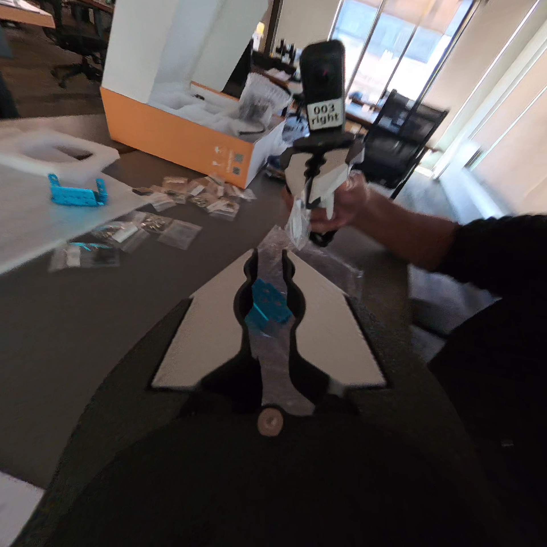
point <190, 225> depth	34.7 cm
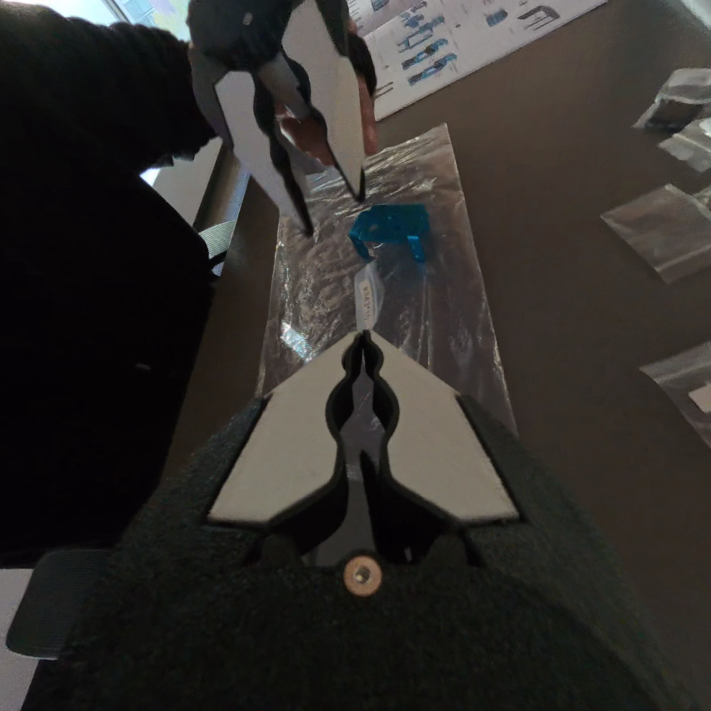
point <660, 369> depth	15.3 cm
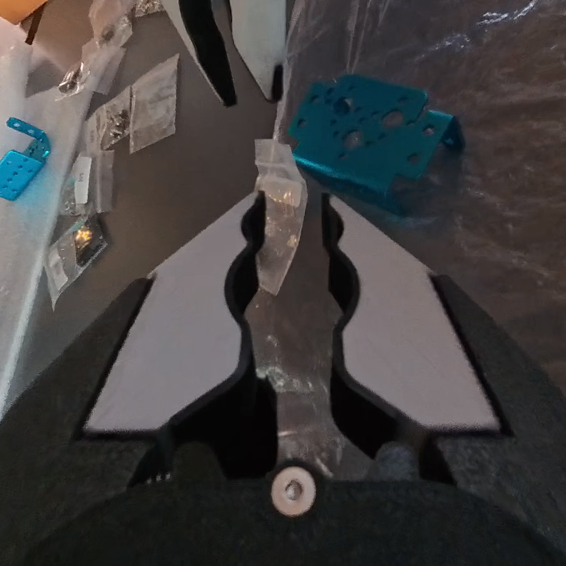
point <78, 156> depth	25.6 cm
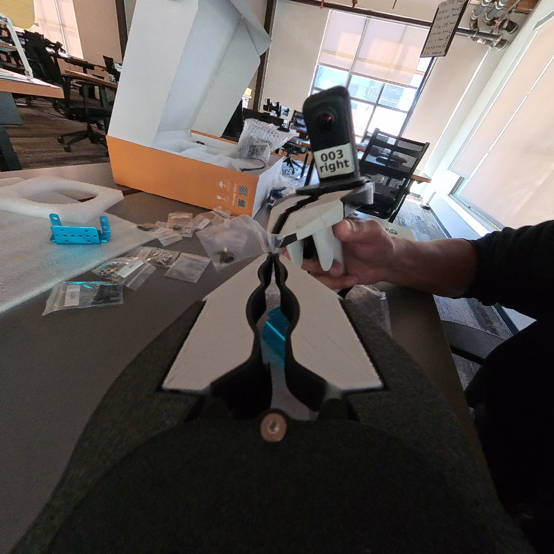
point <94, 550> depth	3.7 cm
